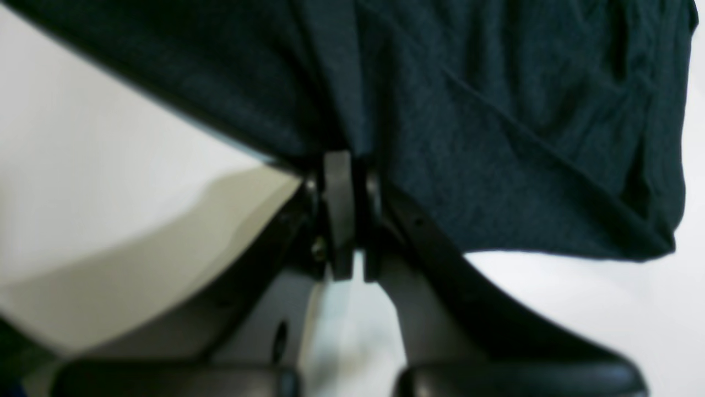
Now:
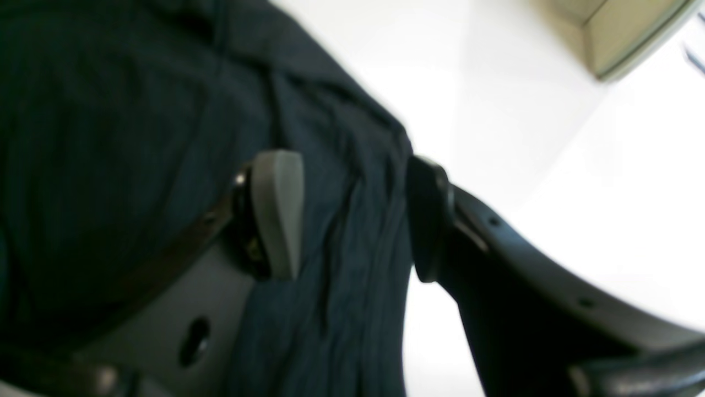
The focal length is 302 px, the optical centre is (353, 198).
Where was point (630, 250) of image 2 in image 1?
out of view
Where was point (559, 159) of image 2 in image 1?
out of view
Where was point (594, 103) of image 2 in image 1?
out of view
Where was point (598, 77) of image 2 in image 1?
out of view
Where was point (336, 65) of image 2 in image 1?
out of view
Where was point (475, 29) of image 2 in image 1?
out of view
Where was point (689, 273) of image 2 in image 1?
out of view
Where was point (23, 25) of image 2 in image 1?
out of view
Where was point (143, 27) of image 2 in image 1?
out of view
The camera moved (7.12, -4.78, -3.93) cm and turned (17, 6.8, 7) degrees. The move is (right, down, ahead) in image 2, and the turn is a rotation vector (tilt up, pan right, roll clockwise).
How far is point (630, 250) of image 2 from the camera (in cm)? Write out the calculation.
Same point in image 1: out of view, so can't triangulate
Depth by eye ≈ 25.5 cm
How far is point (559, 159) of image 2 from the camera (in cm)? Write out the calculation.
Same point in image 1: out of view, so can't triangulate
Depth by eye ≈ 27.5 cm
